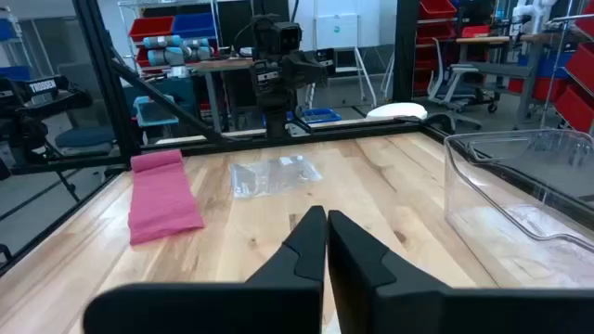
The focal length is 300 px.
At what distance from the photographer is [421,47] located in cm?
373.5

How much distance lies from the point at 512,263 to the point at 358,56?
4.52 meters

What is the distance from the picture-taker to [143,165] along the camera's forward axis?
0.65 m

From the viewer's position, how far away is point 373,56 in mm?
4481

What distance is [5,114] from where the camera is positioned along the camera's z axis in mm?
650

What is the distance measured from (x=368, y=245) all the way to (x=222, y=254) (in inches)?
12.89

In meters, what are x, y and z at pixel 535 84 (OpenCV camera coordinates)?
(2.206, -0.768, 2.757)

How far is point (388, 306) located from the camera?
0.175 ft

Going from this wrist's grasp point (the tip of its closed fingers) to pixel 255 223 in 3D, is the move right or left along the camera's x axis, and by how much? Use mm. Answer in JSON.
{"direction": "left", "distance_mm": 72}

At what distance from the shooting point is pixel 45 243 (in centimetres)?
42.7

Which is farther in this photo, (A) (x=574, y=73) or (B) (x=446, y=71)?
(B) (x=446, y=71)

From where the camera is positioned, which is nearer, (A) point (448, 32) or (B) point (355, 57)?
(A) point (448, 32)

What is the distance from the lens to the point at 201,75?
2528 mm

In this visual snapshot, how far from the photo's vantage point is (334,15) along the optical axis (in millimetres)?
4250

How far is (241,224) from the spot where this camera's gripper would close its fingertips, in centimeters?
33.8

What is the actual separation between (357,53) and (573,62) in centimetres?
257.7

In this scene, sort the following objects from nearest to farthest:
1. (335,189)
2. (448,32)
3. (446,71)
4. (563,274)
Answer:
1. (563,274)
2. (335,189)
3. (446,71)
4. (448,32)

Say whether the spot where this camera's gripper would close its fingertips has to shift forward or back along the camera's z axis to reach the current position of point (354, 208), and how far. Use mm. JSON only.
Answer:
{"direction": "forward", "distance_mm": 332}

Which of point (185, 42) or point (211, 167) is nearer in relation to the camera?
point (211, 167)

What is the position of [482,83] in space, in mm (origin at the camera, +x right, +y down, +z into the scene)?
(2121, -977, 3437)

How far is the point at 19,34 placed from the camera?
3328mm

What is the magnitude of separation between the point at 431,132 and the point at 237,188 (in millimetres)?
474

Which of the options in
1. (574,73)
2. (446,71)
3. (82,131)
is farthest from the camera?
(446,71)

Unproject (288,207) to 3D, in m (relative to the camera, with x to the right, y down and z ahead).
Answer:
(-0.016, 0.061, 0.462)

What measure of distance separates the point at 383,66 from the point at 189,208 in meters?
4.59

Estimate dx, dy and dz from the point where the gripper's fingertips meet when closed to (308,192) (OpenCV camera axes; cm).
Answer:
(0.6, 2.3, 39.2)

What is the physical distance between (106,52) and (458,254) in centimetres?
74.0
